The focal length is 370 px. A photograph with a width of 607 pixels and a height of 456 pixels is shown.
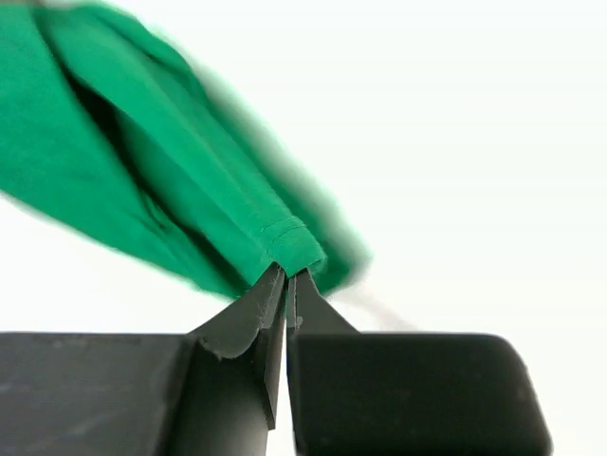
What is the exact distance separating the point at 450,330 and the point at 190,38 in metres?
0.35

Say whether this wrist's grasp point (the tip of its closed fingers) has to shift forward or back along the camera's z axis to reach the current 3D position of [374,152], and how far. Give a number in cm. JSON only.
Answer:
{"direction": "forward", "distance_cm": 14.3}

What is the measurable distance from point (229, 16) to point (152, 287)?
0.27 metres

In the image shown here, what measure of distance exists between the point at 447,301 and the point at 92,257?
36.3 cm

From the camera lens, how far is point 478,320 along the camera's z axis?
0.27 m

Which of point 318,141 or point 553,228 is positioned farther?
point 318,141

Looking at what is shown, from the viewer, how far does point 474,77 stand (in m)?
0.27

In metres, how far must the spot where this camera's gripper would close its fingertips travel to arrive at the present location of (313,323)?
0.06

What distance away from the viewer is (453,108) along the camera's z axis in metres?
0.27

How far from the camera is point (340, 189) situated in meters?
0.30

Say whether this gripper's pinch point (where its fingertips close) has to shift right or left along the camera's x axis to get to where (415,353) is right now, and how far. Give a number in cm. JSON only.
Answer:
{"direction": "right", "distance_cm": 1.7}

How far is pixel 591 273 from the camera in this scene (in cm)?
24.1

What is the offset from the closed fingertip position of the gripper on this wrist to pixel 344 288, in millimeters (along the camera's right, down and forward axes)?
(39, 27, 151)

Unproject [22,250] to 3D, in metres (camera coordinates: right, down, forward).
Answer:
(-0.343, 0.020, 0.448)

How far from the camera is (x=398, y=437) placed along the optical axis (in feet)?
0.10

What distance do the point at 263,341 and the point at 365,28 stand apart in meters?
0.29

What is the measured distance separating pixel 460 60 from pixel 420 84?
31 millimetres

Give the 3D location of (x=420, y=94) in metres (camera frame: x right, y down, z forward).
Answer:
(0.089, -0.105, 0.280)

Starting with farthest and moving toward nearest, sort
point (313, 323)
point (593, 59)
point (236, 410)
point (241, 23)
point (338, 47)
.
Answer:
point (241, 23)
point (338, 47)
point (593, 59)
point (313, 323)
point (236, 410)

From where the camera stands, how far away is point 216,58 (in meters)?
0.35

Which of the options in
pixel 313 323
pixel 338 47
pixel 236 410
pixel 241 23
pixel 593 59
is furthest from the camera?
pixel 241 23

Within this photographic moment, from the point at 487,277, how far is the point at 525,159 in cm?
8.6

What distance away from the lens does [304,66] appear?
31.4cm

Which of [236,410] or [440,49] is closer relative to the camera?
[236,410]

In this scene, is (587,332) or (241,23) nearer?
(587,332)

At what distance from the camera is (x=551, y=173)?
0.25 m

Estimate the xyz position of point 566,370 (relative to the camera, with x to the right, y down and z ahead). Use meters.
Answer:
(0.176, 0.092, 0.246)
